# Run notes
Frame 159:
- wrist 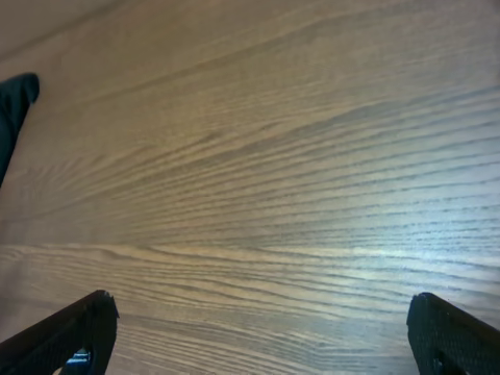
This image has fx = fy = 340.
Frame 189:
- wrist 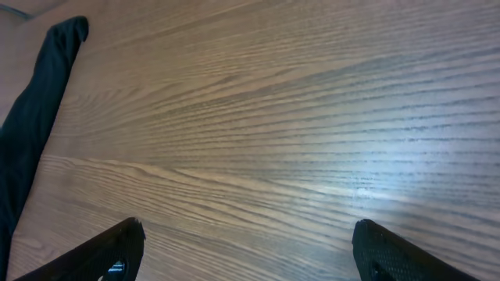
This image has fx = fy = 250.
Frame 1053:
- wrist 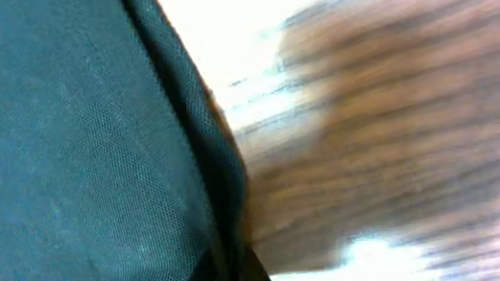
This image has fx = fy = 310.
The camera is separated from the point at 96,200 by 9.6 cm.
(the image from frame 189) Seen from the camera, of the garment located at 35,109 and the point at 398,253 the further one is the garment located at 35,109.
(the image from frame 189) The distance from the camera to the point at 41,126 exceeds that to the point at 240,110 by 22.8 cm.
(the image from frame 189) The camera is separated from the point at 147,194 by 34.7 cm.
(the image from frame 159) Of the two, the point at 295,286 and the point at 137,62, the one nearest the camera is the point at 295,286.
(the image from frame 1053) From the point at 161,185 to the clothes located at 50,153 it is 3.9 cm.
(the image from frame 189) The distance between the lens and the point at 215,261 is 27.4 cm.
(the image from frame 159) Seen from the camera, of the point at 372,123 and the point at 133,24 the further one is the point at 133,24.
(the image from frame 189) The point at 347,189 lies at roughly 22.2 cm from the camera.
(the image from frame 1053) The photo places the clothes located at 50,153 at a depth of 9.5 cm.
